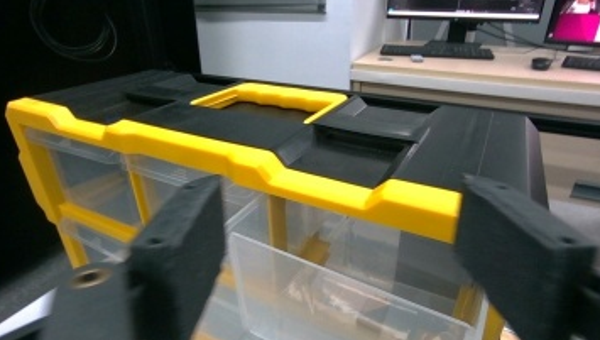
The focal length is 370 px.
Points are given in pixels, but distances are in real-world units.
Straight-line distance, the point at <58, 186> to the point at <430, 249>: 33.3 cm.
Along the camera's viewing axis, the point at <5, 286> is 130.7 cm out.
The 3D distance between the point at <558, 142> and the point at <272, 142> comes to 130.9 cm.
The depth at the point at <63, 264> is 141.5 cm.
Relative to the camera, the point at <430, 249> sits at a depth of 18.3 cm.
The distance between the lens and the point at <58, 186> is 34.5 cm.
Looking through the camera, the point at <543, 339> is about 6.7 cm away.
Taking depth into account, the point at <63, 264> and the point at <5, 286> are 17.7 cm apart.
